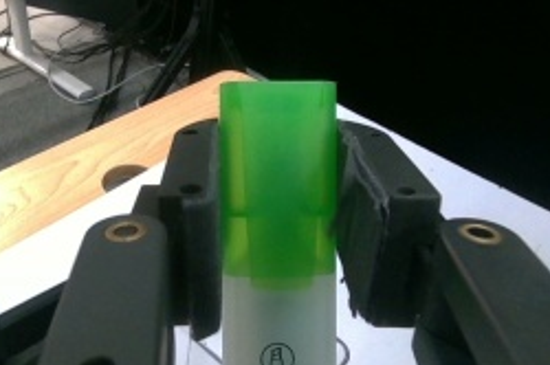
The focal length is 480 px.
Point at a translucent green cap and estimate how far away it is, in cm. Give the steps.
Pixel: (278, 128)
Opposite edges: (278, 82), (278, 286)
Size in pixels = 286 - 82 = 204 px
Real size ≈ 4.3 cm
Distance = focal length * real size / size in pixels = 480 * 4.3 / 204 = 10.1 cm
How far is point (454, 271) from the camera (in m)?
0.072
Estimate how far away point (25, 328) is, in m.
0.075
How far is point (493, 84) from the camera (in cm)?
98.1
